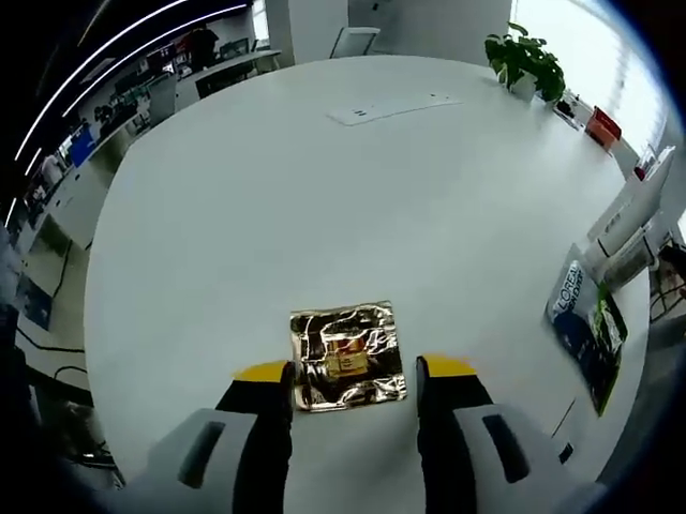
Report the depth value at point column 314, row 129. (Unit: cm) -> 27 cm or so.
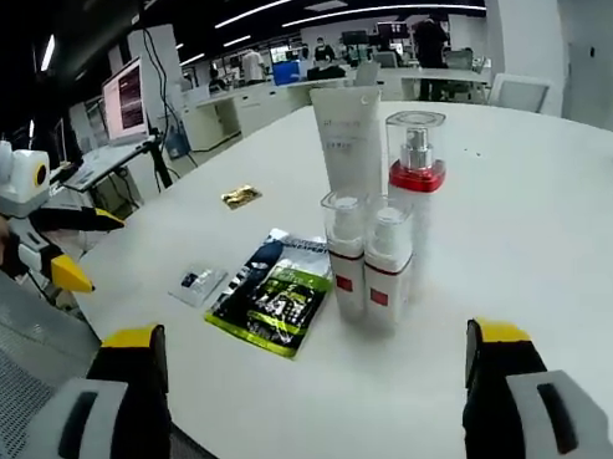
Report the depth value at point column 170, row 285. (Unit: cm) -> 32 cm or so.
